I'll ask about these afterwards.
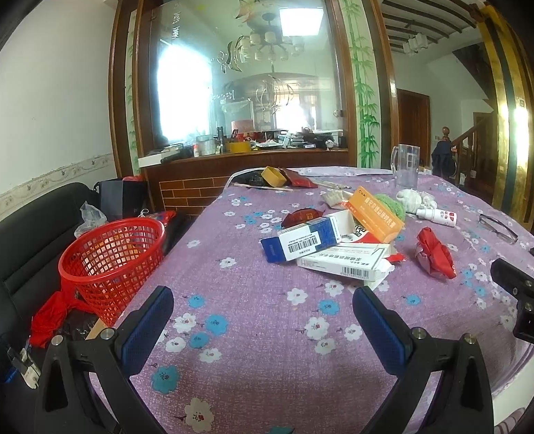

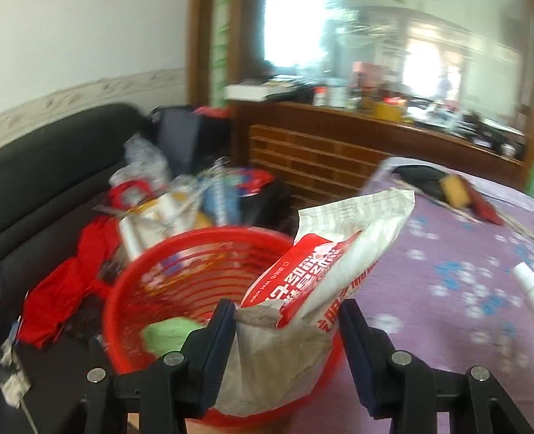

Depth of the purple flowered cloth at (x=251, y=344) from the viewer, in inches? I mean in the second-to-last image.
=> 6.2
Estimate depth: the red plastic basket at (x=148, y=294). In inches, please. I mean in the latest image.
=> 9.7
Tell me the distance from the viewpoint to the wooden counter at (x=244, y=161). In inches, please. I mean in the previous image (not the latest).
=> 39.8
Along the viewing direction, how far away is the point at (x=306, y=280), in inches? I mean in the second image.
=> 4.4
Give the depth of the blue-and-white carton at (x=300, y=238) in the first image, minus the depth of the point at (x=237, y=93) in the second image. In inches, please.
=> -30.5
